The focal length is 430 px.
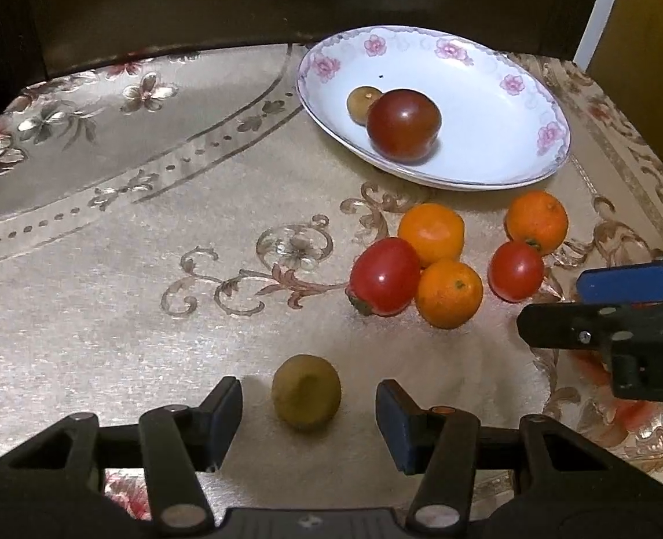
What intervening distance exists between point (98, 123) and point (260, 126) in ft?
0.38

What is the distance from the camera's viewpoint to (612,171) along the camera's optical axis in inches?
10.97

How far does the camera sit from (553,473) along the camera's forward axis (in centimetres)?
6.6

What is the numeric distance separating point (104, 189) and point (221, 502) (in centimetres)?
18.4

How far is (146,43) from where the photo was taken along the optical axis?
0.29 meters

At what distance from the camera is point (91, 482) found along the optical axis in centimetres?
6.2

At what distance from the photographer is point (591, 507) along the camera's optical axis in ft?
0.18

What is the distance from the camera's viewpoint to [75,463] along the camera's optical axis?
2.53 inches

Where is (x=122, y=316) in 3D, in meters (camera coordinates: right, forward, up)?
(-0.096, 0.182, -0.021)

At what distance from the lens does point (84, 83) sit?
0.28 m

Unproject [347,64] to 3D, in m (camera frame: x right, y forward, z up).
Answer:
(0.013, 0.290, 0.150)

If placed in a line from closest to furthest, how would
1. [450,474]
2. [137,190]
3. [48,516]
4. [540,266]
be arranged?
[48,516] < [450,474] < [540,266] < [137,190]

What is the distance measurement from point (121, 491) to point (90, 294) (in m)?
0.10

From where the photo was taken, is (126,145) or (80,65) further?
(80,65)

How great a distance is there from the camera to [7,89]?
0.887 ft

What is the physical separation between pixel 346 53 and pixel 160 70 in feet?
0.47

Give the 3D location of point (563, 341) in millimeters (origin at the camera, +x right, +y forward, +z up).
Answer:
(92, 151, -28)

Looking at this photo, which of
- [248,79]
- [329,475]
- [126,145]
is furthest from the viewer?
[248,79]

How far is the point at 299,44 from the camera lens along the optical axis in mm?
317

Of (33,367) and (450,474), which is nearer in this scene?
(450,474)

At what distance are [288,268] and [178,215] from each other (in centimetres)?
6.8

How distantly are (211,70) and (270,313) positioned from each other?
0.21 m

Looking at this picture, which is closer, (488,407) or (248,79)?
(488,407)
